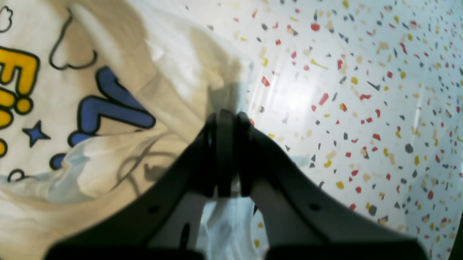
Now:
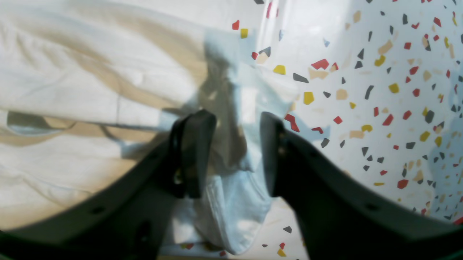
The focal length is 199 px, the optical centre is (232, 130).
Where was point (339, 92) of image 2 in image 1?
hidden
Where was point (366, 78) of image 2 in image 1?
[318, 175]
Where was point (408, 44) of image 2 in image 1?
[349, 153]
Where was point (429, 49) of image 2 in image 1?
[367, 157]
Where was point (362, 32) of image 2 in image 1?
[313, 143]
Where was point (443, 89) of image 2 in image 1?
[380, 189]
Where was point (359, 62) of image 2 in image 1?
[312, 163]
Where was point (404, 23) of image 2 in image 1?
[344, 138]
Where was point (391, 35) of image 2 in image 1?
[335, 146]
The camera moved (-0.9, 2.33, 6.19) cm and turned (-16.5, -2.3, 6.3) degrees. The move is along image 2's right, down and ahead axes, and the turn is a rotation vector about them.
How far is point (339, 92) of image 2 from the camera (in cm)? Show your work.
Same point in image 1: hidden, so can't triangulate
Estimated depth ≈ 19.3 cm
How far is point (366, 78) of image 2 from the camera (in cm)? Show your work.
Same point in image 1: (318, 175)
Lens distortion: small
Corrected for the turn = (318, 175) rotated by (16.5, 2.3, -6.3) degrees = (327, 107)
Shift in x = 327 − 366 = -39 px
Pixels from centre = 327 − 232 = 95 px
Depth = (focal length × move right − pixels from centre × move ahead) ÷ shift = (199 × (-0.9) − 95 × 6.19) ÷ (-39) = (-179.1 − 588.05) ÷ (-39) = -767.15 ÷ (-39) = 19.7 cm
